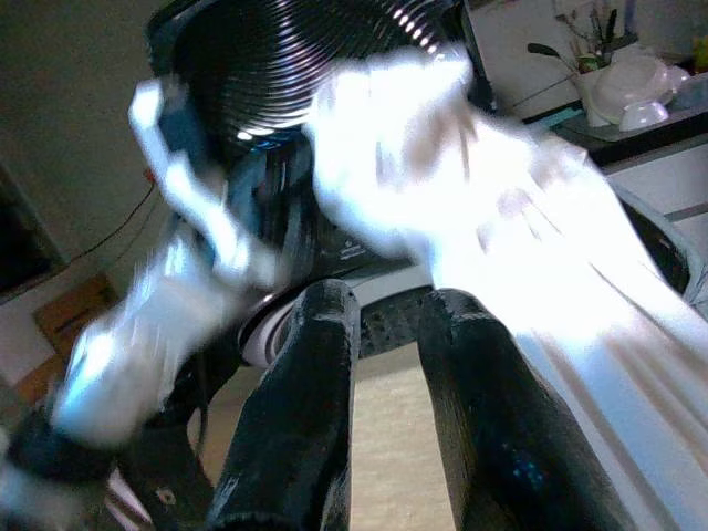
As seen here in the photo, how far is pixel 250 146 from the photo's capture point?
73.6 cm

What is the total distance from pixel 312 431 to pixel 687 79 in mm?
1371

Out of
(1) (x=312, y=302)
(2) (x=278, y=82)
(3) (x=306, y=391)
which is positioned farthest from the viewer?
(2) (x=278, y=82)

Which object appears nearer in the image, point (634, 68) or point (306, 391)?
point (306, 391)

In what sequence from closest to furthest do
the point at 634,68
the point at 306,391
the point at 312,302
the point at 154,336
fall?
the point at 306,391 < the point at 312,302 < the point at 154,336 < the point at 634,68

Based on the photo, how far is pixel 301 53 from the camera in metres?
0.678

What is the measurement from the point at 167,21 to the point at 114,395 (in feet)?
2.149

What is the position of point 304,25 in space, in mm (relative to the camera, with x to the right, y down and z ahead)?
(-70, -355, 667)

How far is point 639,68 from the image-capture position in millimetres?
1104

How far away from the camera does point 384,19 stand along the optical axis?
2.123 feet

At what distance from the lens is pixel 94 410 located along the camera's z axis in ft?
0.795

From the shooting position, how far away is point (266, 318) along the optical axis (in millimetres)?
746

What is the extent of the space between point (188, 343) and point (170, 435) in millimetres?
236

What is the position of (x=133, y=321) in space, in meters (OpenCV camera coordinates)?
(-0.118, 0.033, 0.240)

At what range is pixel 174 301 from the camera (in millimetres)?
238

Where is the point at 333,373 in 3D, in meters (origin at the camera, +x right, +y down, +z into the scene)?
(-0.003, 0.017, 0.067)

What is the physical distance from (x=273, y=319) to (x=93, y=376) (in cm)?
50.0

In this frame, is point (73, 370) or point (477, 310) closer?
point (477, 310)

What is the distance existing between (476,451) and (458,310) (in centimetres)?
2.8

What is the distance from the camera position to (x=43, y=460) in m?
0.242

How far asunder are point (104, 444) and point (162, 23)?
0.671 meters

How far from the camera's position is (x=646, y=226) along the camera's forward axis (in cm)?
33.6

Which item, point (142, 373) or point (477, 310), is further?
point (142, 373)
